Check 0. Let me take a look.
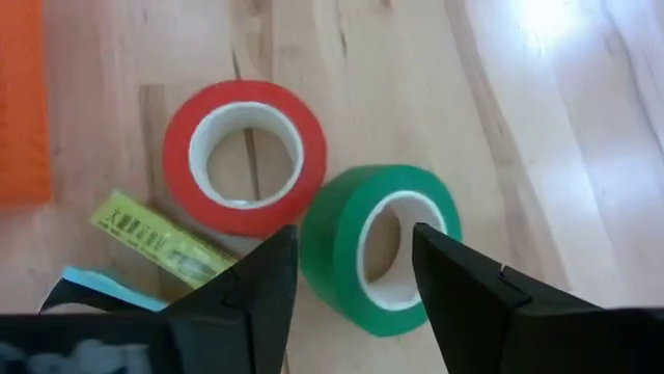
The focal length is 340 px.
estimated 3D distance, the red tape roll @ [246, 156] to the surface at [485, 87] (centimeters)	13.0
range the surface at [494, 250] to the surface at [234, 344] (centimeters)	14.7
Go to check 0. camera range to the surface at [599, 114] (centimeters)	19.1
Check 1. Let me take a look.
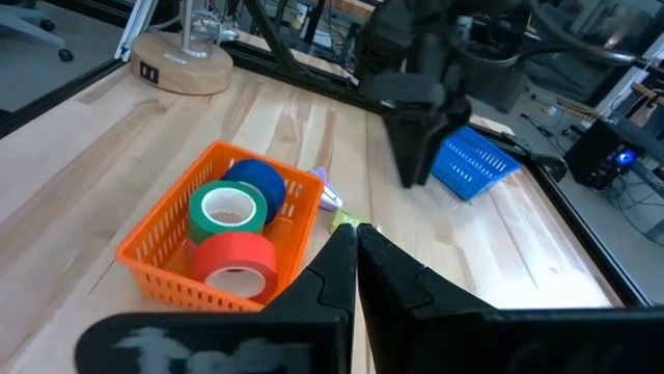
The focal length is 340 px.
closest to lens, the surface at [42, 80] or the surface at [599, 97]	surface at [42, 80]
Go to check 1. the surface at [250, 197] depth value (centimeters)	28.2
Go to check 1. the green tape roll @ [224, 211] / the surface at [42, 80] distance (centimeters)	201.3
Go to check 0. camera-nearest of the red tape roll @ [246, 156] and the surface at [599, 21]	red tape roll @ [246, 156]
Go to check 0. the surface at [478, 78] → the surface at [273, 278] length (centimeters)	16.2
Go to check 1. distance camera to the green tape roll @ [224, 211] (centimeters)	27.2
